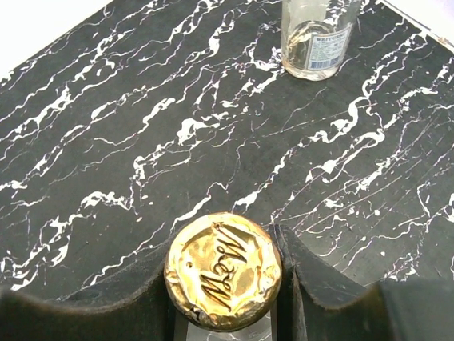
The separation between the fingertips and the yellow cap measures 54mm.
